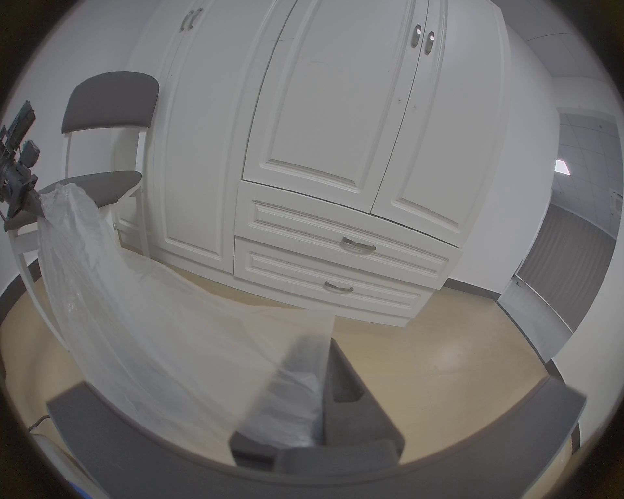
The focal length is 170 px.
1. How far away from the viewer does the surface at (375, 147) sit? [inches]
Estimated at 15.7 inches.
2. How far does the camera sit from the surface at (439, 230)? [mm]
Around 479 millimeters.
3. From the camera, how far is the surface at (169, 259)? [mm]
About 632 millimeters.
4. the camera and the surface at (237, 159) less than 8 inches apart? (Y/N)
N
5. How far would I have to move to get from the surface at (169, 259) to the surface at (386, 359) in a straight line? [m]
Looks like 1.017 meters.
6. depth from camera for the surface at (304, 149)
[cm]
About 41.6 centimeters from the camera.
